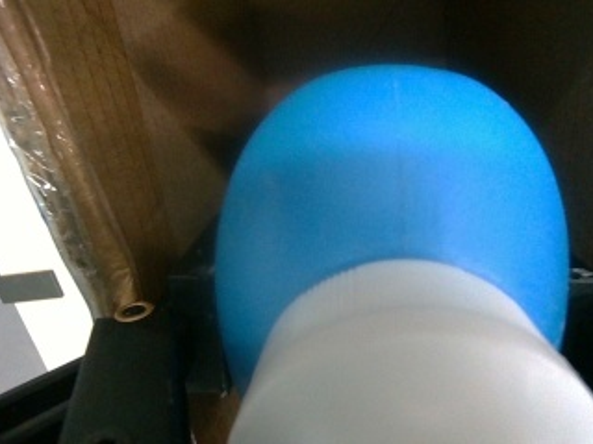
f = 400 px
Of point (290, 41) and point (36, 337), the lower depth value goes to point (290, 41).
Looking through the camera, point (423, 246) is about 6.5 cm away.
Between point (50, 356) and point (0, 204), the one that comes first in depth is point (0, 204).
